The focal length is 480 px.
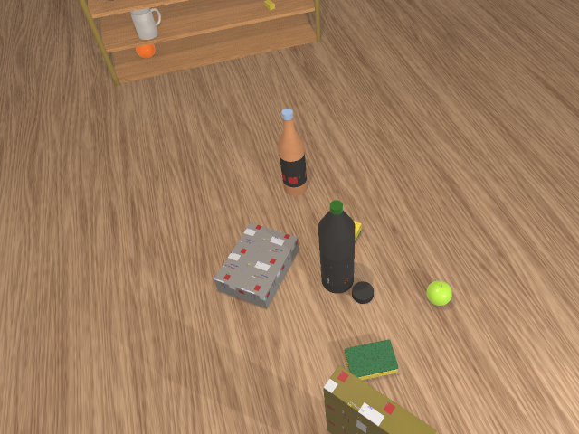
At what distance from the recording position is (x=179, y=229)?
1.474 meters

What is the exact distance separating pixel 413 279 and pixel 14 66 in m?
1.910

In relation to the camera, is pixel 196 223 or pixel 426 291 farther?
pixel 196 223

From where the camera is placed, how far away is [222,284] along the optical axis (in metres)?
1.278

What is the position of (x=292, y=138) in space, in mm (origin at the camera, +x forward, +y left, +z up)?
(1360, -10, 221)

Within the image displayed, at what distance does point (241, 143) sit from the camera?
5.581ft

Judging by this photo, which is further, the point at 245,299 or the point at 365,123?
the point at 365,123

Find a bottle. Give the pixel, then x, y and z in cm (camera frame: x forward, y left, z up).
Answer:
[292, 157], at (139.3, -1.0, 17.1)

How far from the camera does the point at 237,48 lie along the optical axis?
6.796 ft

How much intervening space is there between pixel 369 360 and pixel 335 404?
26.1 cm

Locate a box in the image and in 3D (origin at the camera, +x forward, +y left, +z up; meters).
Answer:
[257, 265], at (1.292, 0.085, -0.129)

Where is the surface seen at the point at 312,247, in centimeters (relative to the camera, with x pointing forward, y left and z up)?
(138.7, -6.7, -8.8)

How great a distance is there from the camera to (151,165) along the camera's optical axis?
166.4 cm

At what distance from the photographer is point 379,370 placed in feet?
3.639

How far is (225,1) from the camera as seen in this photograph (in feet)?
6.747

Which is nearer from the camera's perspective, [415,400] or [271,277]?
[415,400]

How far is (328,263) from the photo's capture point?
1184 millimetres

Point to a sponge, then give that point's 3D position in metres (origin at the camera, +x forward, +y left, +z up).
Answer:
(371, 360), at (1.126, -0.194, -0.339)

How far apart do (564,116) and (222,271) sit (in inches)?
51.77

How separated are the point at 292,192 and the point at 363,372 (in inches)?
24.15
